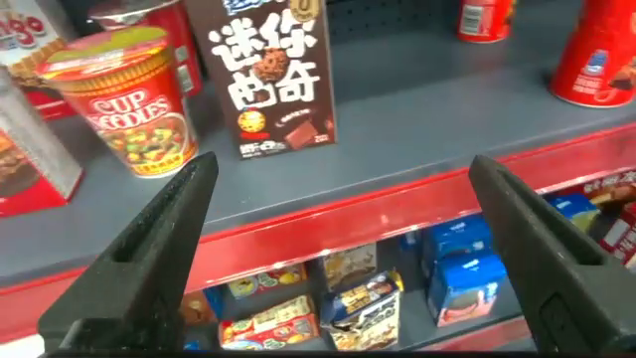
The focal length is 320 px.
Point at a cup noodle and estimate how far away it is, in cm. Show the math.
Location: (124, 99)
Opposite edges: (96, 131), (174, 53)
Size in the image = √((174 - 96)² + (131 - 53)²) = 110 px
Real size ≈ 8.2 cm
Distance = focal length · real size / size in the image = 320 · 8.2 / 110 = 23.9 cm
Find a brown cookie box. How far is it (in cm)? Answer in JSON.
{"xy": [271, 76], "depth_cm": 23.5}
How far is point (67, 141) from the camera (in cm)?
33.8
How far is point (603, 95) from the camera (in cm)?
28.0
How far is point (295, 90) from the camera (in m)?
0.246
